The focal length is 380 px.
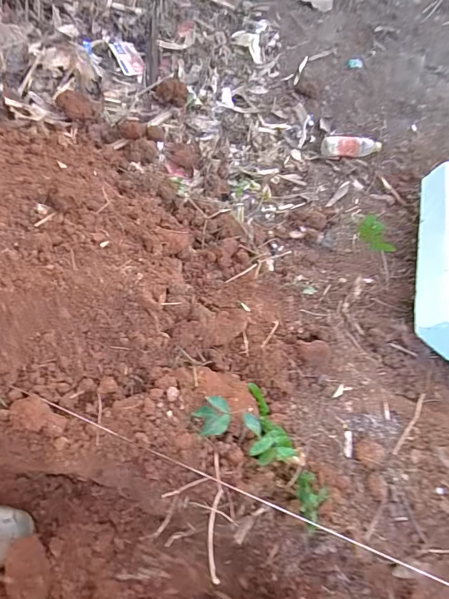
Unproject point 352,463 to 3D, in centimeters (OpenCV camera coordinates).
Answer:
(21.5, 27.6, 63.7)

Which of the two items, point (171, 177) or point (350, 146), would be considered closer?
point (171, 177)

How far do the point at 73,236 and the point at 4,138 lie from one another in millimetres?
484

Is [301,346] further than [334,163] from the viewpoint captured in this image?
No

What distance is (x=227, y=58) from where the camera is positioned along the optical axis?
1363mm

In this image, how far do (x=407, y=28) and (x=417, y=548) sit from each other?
1879mm

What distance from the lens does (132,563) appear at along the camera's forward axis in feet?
2.029

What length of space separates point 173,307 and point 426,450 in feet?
1.664

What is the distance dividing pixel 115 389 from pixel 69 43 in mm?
1156

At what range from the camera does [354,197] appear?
1136 mm

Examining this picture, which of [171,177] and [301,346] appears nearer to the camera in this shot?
[301,346]

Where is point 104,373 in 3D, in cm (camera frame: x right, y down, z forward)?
(-20.3, 12.6, 64.2)

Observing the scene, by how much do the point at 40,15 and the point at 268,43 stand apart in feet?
2.643

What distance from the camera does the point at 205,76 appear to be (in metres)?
1.314

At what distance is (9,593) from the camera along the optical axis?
0.610 metres

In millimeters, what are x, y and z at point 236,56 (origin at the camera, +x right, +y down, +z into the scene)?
(42, -891, 1389)

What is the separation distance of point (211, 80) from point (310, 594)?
4.724 ft

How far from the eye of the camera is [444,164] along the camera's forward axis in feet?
3.533

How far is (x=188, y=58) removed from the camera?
131.3 cm

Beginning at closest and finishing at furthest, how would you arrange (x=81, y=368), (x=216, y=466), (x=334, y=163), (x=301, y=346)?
(x=216, y=466) → (x=81, y=368) → (x=301, y=346) → (x=334, y=163)

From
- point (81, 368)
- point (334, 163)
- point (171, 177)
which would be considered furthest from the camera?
point (334, 163)

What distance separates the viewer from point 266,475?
567 mm

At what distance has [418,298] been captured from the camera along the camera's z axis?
0.846 meters
